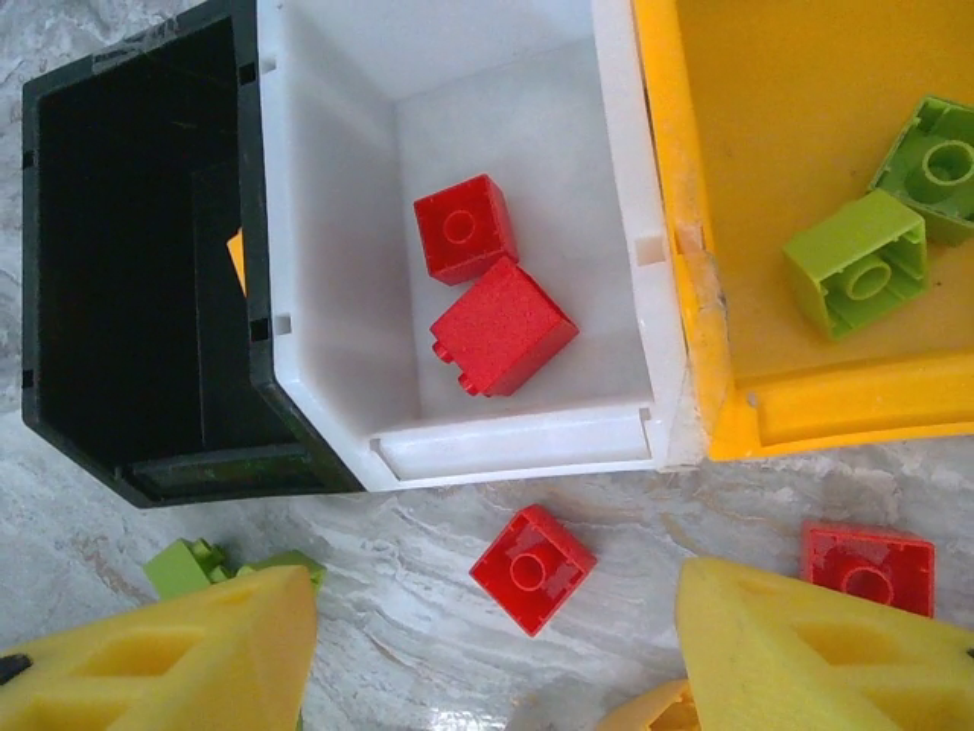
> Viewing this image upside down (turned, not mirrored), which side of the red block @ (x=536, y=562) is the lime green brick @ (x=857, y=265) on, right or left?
Left.
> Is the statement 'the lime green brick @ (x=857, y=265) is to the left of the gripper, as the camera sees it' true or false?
False.
